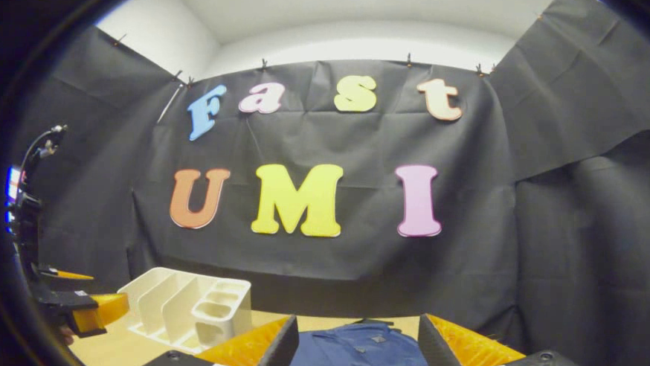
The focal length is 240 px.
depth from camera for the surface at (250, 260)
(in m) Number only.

0.843

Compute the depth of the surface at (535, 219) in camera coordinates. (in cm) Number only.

56.0

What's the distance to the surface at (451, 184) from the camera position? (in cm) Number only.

80.7

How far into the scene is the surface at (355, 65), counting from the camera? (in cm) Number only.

114.2

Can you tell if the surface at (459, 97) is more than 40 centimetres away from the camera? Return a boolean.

True

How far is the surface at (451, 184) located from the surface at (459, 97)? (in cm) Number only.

53.3

